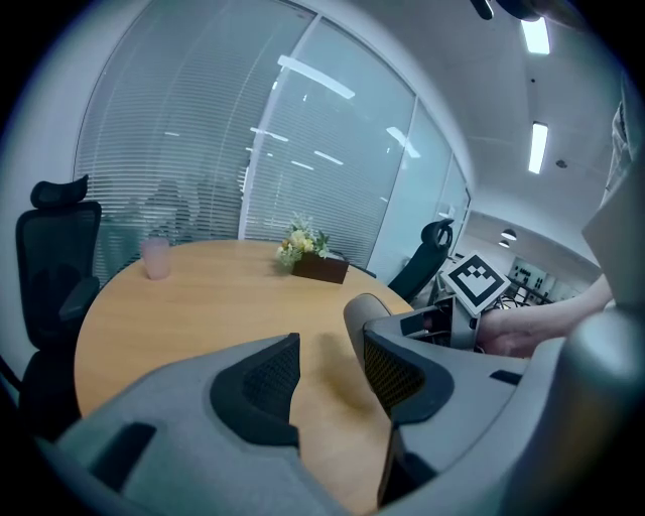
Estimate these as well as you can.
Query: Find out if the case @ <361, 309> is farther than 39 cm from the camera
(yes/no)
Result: no
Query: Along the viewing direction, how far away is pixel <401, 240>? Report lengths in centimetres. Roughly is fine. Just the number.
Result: 155
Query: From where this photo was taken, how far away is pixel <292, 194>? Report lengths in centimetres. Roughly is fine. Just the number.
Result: 83
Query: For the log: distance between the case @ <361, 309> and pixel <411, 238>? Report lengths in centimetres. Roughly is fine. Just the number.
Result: 175
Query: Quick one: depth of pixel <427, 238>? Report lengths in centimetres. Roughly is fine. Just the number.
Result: 66
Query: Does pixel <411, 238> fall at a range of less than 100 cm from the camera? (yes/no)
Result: no
